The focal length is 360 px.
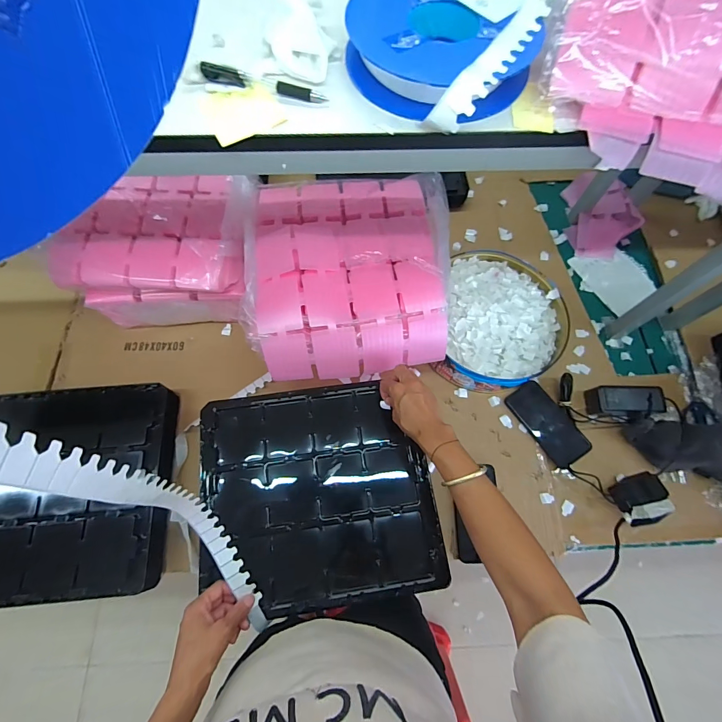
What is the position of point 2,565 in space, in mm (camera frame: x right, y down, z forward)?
(-567, 323, 575)

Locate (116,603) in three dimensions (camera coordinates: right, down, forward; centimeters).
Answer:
(-82.7, 82.2, 123.1)

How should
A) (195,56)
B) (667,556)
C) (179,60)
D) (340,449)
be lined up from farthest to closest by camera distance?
(667,556) → (340,449) → (195,56) → (179,60)

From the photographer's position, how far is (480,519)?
43.6cm

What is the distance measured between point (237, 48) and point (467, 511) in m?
0.602

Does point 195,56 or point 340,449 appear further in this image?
point 340,449

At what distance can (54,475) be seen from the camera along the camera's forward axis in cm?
23.3

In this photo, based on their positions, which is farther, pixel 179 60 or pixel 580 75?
pixel 580 75

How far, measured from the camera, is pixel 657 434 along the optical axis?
2.222 ft

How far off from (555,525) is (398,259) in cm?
56.0

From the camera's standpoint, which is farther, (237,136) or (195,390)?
(195,390)

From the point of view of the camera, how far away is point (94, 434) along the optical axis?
64.8cm

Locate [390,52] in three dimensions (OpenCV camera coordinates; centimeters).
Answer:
(3.0, -30.6, 36.0)

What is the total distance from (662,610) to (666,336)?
1125mm

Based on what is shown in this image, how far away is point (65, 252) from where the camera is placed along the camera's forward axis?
0.645 metres

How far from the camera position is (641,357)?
0.798 meters

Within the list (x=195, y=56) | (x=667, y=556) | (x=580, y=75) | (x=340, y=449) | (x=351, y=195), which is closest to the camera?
(x=580, y=75)

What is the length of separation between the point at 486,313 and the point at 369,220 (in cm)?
30.5

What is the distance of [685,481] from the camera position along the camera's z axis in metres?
0.689

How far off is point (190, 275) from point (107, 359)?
1.009 feet

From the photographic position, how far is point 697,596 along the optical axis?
1.290 metres

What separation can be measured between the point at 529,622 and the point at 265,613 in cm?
36.3

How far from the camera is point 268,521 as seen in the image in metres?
0.575
